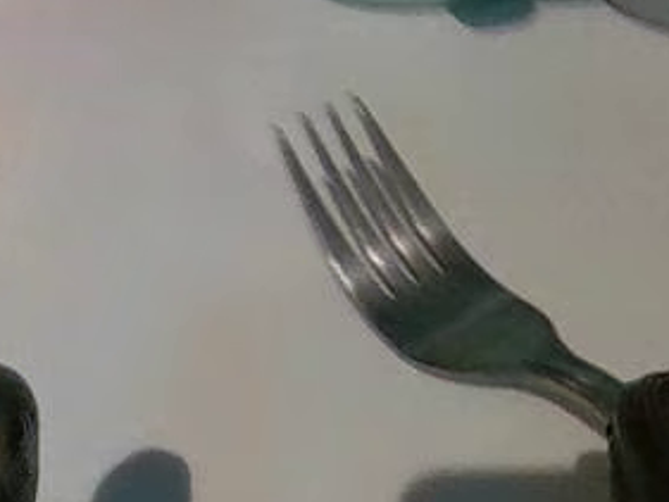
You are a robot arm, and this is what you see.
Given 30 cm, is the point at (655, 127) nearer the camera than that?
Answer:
yep
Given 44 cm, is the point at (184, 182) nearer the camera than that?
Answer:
yep
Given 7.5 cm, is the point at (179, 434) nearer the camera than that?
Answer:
nope
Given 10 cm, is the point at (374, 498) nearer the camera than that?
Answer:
nope
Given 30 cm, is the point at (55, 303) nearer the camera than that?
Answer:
yep
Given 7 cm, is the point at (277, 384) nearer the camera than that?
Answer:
nope
